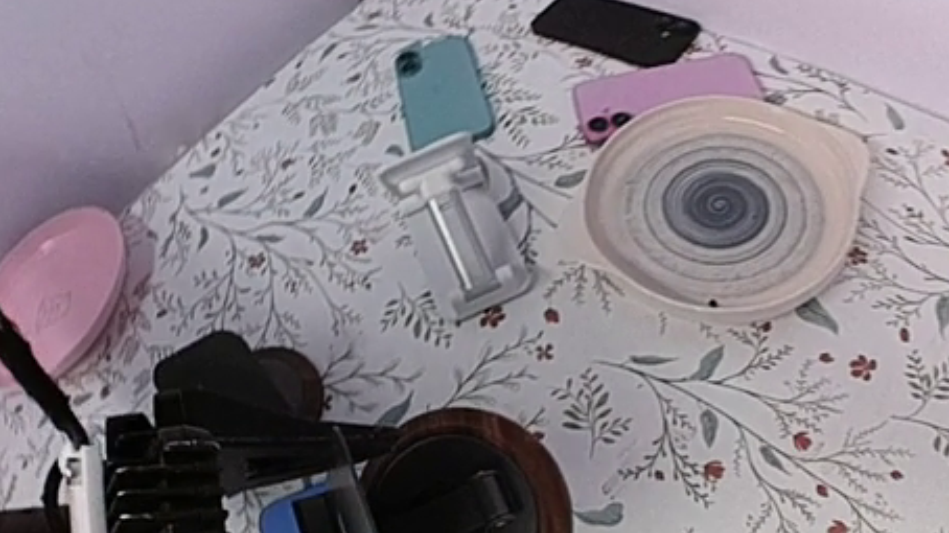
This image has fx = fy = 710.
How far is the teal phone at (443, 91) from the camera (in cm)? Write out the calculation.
Physical span: about 7.2 cm
Edge pixels: (401, 101), (481, 84)
Span in the image = sqrt((481 - 401)^2 + (101 - 84)^2) = 82 px
Depth = focal length * physical span / span in the image = 710 * 7.2 / 82 = 62.3 cm
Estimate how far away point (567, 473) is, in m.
0.390
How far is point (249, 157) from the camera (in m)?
0.630
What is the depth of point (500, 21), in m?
0.659
